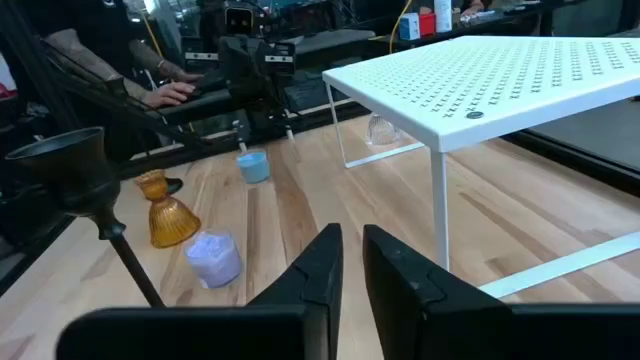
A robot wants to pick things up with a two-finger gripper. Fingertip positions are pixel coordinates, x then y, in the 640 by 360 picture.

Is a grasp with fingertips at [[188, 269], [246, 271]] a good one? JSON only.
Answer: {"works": true}

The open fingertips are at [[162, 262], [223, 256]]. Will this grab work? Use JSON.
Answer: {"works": false, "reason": "finger_hits_object"}

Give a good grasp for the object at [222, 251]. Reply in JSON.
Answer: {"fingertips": [[187, 282], [248, 251]]}

